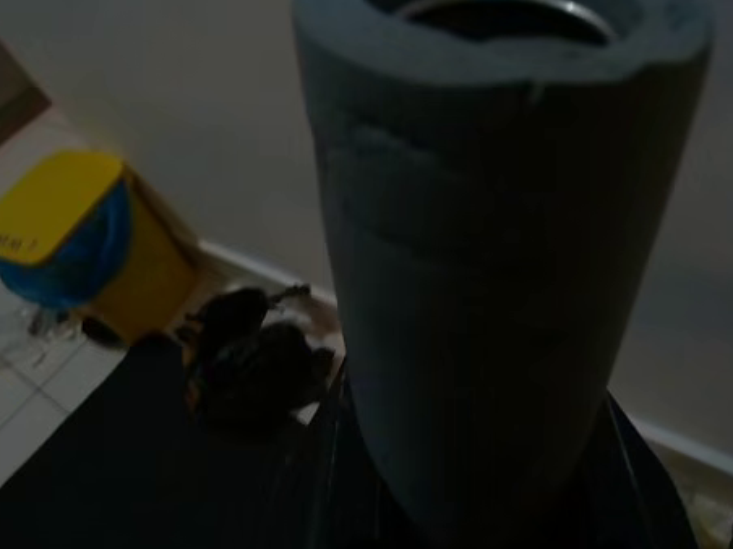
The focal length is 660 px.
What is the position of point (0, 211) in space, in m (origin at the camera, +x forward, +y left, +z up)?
(0.970, 0.516, 0.090)

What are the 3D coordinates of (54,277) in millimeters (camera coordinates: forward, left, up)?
(923, 421, -4)

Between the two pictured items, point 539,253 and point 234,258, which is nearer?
point 539,253

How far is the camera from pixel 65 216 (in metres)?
0.922

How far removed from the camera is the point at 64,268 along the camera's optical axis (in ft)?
3.007

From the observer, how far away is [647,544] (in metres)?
0.060

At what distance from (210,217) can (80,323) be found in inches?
13.96

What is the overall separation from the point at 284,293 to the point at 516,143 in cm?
87.2

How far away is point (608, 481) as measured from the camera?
6.5 cm

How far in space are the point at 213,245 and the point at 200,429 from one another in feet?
0.897

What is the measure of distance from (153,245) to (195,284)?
11.2 cm

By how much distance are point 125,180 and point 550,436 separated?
0.970 metres

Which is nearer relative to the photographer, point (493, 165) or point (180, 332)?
point (493, 165)

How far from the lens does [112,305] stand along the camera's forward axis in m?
0.993

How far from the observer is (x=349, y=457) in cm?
6.7

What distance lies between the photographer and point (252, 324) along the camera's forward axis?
0.930m

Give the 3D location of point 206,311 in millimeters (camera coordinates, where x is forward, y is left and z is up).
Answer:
(936, 221, -52)

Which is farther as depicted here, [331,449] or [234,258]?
[234,258]

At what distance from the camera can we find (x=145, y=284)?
102.2 centimetres

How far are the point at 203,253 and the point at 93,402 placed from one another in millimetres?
270

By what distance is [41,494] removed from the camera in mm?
934
